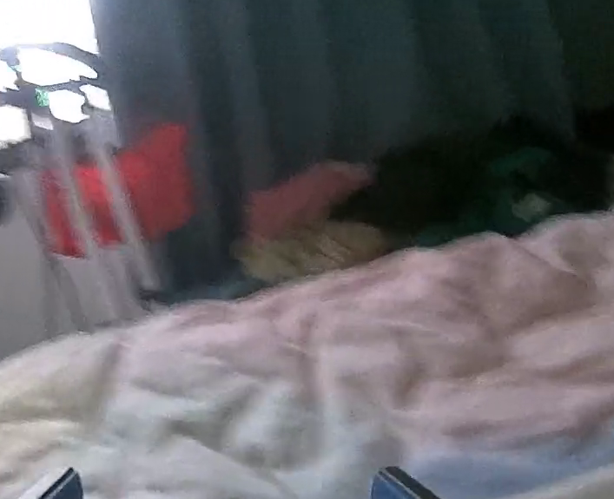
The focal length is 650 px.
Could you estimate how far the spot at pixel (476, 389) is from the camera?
0.356 meters
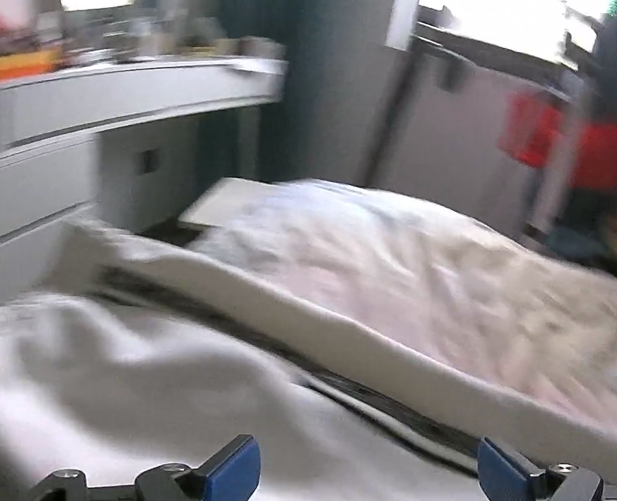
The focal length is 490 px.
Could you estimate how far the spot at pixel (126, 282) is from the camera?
0.373 meters
